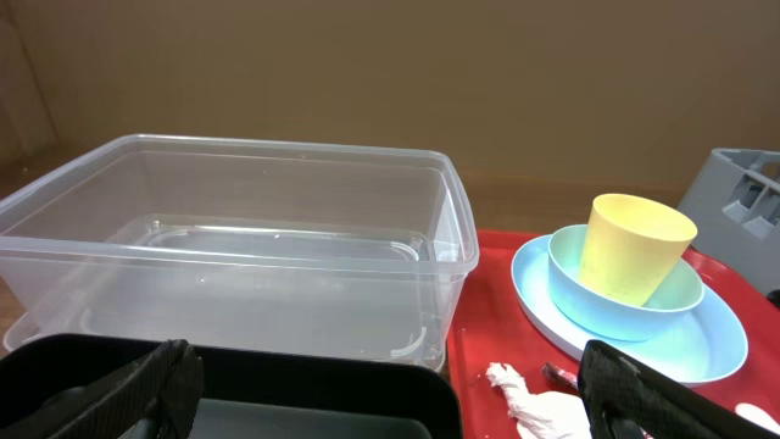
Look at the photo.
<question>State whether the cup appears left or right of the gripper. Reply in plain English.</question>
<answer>Aligning the TCP with the cup requires a shift to the right.</answer>
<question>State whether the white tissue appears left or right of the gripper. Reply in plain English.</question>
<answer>Aligning the TCP with the white tissue requires a shift to the right.</answer>
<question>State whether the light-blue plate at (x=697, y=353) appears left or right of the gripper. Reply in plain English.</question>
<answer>Aligning the TCP with the light-blue plate requires a shift to the right.</answer>
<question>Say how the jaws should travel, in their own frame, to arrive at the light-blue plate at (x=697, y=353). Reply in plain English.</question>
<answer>In the end effector's own frame, reaching the light-blue plate at (x=697, y=353) takes a move of 0.246 m to the right, 0.160 m down and 0.164 m forward.</answer>
